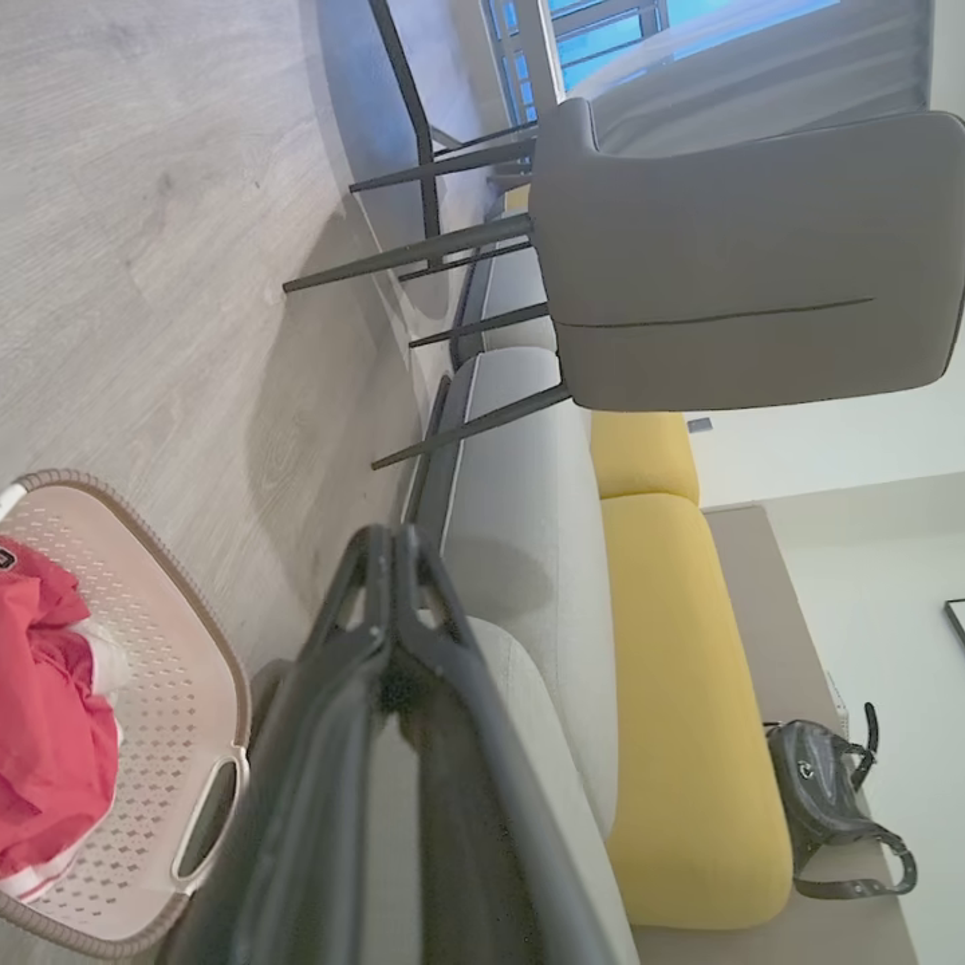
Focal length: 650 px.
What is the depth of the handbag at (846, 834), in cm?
144.9
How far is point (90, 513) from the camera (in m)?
0.467
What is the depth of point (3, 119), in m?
0.607
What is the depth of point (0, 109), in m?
0.607
